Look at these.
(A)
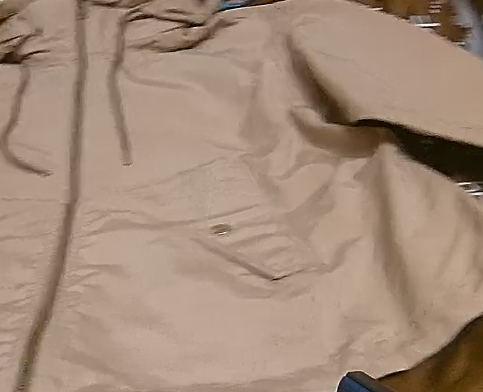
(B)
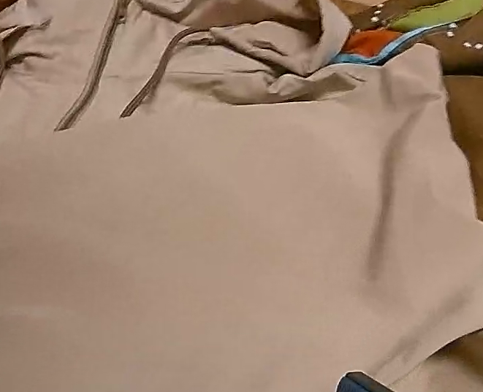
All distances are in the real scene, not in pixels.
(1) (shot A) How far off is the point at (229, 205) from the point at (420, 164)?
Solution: They're about 15.4 centimeters apart.
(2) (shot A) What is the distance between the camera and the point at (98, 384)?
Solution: The point at (98, 384) sits about 26.8 centimeters away.
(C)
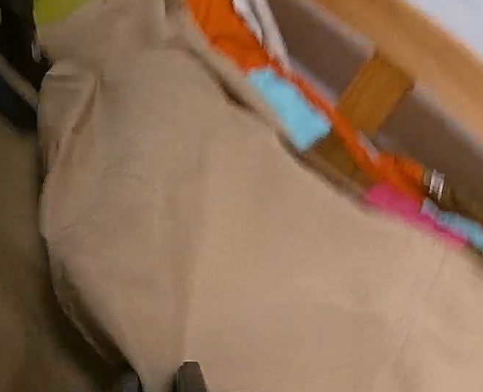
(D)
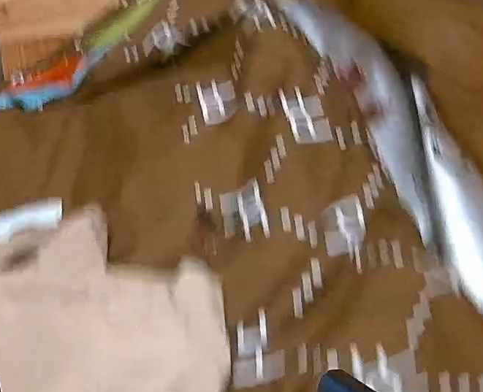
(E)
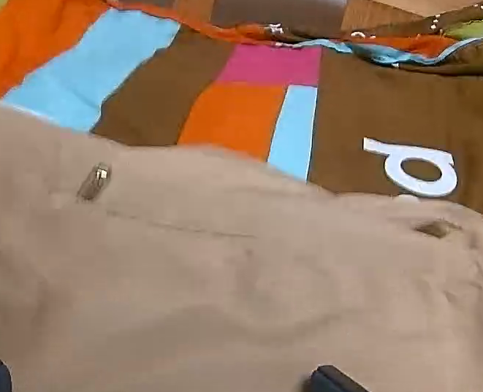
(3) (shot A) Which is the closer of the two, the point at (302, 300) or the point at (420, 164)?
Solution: The point at (302, 300) is closest.
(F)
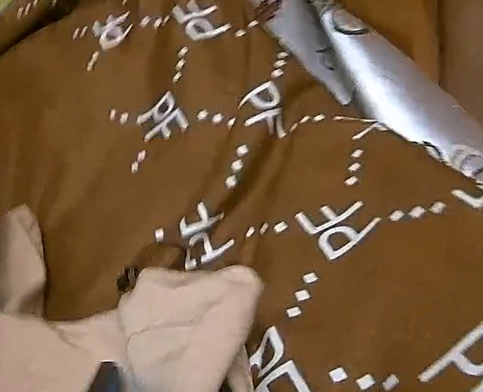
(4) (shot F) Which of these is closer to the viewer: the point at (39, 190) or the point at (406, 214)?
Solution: The point at (406, 214) is the nearer one.
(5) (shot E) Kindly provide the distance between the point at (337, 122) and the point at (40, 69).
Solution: Straight line: 25.3 centimeters.
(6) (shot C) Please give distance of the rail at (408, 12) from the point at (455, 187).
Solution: I get 16.3 centimeters.
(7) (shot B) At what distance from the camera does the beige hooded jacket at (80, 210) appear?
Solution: That's 27.1 centimeters.
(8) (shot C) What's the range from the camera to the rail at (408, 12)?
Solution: I'd say 46.6 centimeters.
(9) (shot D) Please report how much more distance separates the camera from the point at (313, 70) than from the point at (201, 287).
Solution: Something like 8.7 centimeters.
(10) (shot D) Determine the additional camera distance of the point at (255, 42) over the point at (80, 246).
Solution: Roughly 8.1 centimeters.
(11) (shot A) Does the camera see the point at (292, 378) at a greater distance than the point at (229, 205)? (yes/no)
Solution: No.
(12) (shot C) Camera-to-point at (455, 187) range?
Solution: The depth is 47.3 centimeters.
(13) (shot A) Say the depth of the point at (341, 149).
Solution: I'd say 44.2 centimeters.
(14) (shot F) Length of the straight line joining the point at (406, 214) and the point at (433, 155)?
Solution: roughly 3.9 centimeters
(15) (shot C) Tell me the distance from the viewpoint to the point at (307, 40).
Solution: It's about 52.6 centimeters away.
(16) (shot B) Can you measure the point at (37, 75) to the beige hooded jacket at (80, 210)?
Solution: approx 14.9 centimeters
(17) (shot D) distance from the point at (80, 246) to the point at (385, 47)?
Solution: Just about 31.7 centimeters.
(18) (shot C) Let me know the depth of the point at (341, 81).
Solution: Roughly 51.6 centimeters from the viewpoint.
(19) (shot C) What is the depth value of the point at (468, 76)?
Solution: 44.8 centimeters from the camera.
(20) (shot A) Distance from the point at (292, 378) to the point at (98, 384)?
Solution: My estimate is 10.3 centimeters.
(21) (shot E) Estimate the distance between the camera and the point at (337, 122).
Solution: Maybe 40.7 centimeters.
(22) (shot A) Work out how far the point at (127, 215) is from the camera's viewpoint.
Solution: Roughly 43.9 centimeters from the viewpoint.
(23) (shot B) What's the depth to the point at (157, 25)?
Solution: That's 42.1 centimeters.
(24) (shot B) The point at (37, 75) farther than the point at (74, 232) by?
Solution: Around 10.7 centimeters, I think.
